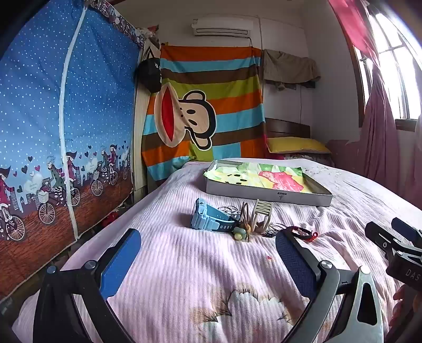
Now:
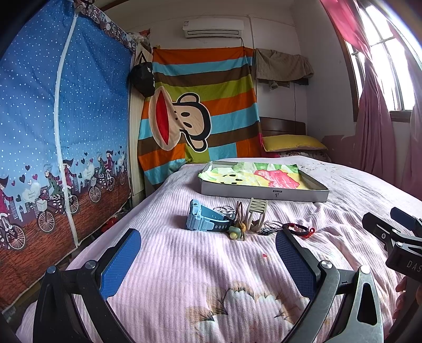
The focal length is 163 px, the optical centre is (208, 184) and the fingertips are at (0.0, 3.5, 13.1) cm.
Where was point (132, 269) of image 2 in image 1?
[135, 268]
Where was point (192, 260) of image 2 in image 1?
[197, 260]
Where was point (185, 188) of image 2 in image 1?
[190, 186]
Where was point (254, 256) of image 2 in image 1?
[259, 258]
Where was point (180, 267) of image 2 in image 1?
[185, 267]
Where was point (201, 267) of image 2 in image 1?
[206, 268]
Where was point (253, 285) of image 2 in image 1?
[257, 287]
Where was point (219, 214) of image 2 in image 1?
[224, 214]
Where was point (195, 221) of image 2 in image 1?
[200, 220]
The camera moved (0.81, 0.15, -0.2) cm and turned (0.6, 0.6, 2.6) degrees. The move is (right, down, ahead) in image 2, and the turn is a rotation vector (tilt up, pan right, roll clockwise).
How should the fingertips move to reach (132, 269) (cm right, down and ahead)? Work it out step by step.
Match in image 1: (135, 268)
Lens distortion: too large to triangulate
Depth ≈ 14.6 cm
Right of the camera ≈ -8.4 cm
Down from the camera ≈ 9.4 cm
From the fingertips = (right, down, depth) − fingertips = (-8.4, 9.4, 14.6) − (0.0, 3.5, 13.1) = (-8.4, 5.9, 1.5) cm
Between the fingers? no
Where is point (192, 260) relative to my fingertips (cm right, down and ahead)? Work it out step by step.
Match in image 1: (197, 260)
Lens distortion: small
With the camera's turn undone = (197, 260) rotated by (-0.6, -0.6, -2.6) degrees = (199, 263)
Parallax in x = 199 − 192 = 7 px, too small to triangulate
Depth ≈ 17.3 cm
Right of the camera ≈ -1.8 cm
Down from the camera ≈ 8.8 cm
From the fingertips = (right, down, depth) − fingertips = (-1.8, 8.8, 17.3) − (0.0, 3.5, 13.1) = (-1.8, 5.3, 4.2) cm
Between the fingers? no
